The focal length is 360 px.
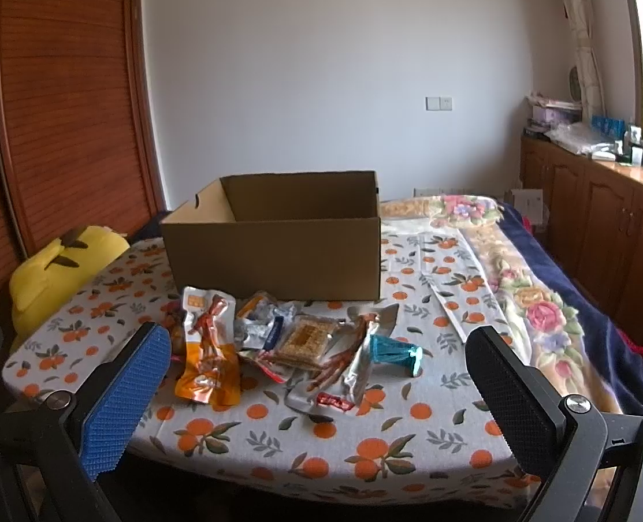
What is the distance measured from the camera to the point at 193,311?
0.420 metres

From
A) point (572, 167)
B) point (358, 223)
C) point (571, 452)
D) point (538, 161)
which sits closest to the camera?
point (571, 452)

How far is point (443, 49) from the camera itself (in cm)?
182.2

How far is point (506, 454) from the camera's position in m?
0.248

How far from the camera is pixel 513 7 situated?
1.605 meters

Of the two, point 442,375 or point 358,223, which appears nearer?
point 442,375

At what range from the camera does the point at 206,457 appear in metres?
0.275

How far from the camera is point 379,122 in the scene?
2.087m

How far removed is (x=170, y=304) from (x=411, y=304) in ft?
1.134

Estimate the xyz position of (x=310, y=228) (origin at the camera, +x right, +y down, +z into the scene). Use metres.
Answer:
(-0.013, -0.039, 0.434)

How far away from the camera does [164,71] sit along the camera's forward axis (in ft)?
6.629

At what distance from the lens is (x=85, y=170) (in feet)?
3.153

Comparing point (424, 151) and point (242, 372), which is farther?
point (424, 151)

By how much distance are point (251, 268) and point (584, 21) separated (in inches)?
88.03

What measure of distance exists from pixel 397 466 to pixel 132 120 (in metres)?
1.439

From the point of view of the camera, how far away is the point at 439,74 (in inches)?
74.86

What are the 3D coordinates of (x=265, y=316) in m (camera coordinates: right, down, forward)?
(-0.070, 0.070, 0.443)

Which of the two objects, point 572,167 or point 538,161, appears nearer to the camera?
point 572,167

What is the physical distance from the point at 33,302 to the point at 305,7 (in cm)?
210.4

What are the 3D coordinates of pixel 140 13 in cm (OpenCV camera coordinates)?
(-126.2, -166.8, 177.2)

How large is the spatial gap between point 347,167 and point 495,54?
1.256 metres

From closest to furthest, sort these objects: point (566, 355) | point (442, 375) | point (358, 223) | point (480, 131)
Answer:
point (442, 375) → point (358, 223) → point (566, 355) → point (480, 131)

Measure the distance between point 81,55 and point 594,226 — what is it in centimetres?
222.1
